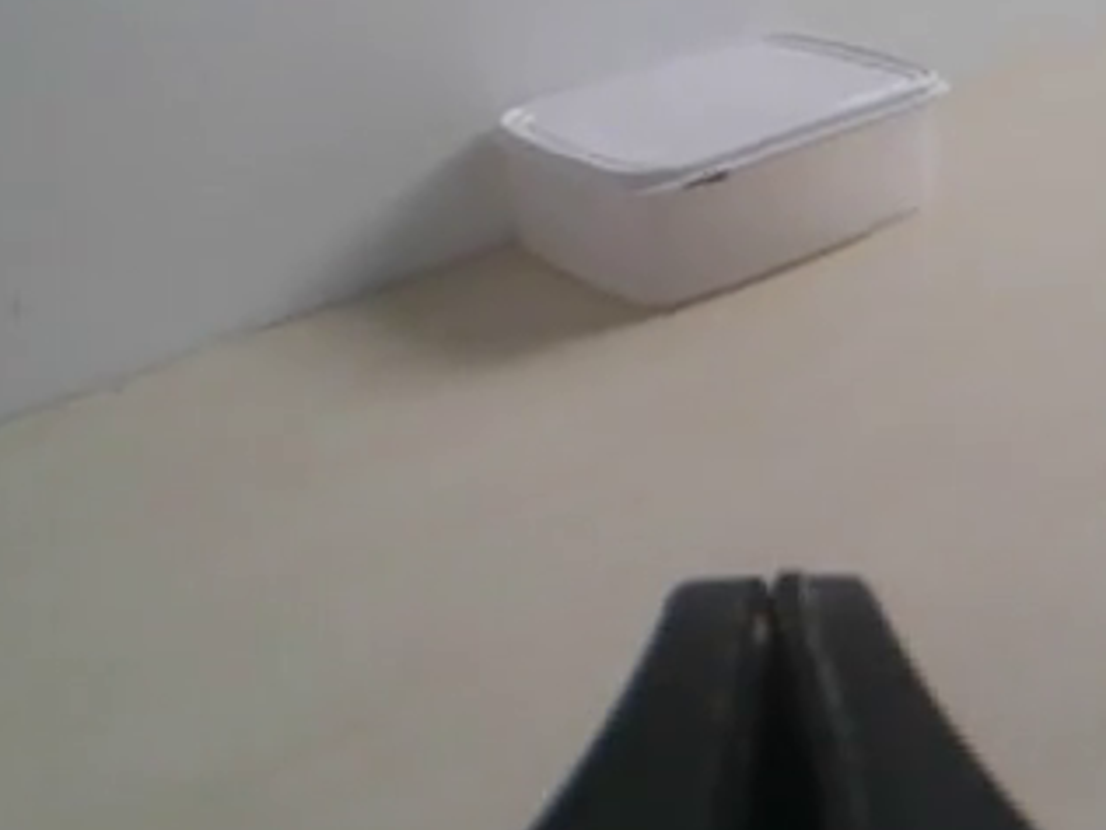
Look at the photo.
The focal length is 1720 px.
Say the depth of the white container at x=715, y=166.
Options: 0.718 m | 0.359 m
0.718 m

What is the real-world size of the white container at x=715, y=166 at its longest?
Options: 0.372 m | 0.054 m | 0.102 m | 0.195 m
0.195 m

